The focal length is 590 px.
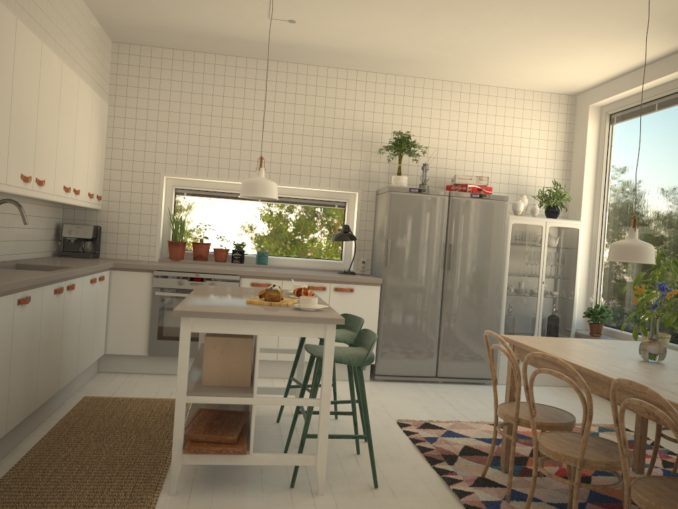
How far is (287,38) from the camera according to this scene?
493 centimetres

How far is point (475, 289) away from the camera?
5373 mm

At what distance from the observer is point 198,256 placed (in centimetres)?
549

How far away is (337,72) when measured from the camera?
5657 millimetres

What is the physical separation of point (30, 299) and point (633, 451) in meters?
3.49

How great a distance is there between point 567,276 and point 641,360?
113 inches

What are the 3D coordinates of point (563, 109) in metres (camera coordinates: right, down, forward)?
(2.31, -1.45, 6.02)

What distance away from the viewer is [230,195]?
570 centimetres

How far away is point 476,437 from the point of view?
3.87 metres

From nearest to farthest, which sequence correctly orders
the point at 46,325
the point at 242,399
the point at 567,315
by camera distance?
the point at 242,399
the point at 46,325
the point at 567,315

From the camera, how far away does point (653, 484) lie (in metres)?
2.15

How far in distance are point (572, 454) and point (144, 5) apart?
4132 millimetres

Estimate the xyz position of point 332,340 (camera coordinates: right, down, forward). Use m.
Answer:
(-0.03, 0.44, 2.82)

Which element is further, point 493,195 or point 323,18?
point 493,195

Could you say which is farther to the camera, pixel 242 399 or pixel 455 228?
pixel 455 228

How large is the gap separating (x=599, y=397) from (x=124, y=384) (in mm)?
4073

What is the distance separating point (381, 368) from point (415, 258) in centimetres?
103

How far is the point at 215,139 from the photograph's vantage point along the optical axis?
550cm

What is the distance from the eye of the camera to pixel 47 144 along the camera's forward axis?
12.5 ft

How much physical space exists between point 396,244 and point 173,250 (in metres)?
2.06

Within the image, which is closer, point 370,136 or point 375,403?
point 375,403

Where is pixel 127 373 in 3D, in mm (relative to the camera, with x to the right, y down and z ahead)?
(-1782, 1038, 4946)

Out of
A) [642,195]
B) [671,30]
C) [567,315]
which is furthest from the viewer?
[567,315]
